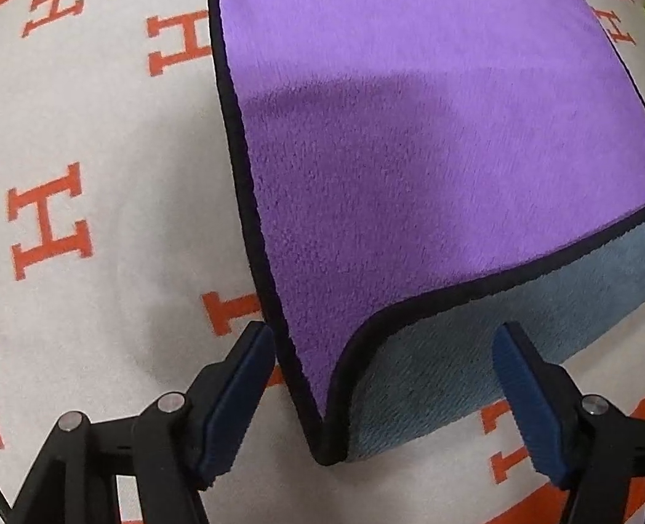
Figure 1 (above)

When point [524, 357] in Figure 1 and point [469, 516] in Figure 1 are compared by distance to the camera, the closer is point [524, 357] in Figure 1.
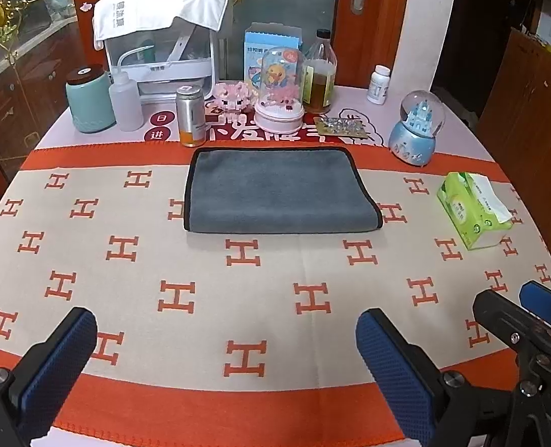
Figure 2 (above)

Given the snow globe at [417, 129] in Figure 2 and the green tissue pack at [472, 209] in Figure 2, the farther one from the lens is the snow globe.
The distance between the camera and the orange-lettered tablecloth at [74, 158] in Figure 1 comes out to 14.1 centimeters.
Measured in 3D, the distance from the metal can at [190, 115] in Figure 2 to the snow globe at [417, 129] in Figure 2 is 44.6 centimeters.
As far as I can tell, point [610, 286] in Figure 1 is 14.5 centimeters from the camera.
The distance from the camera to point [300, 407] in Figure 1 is 13.3 centimeters.
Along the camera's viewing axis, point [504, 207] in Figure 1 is 15.7 centimeters out.
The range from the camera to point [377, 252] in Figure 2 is 45.7 centimeters.
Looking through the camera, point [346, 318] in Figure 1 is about 14.0 centimeters away.
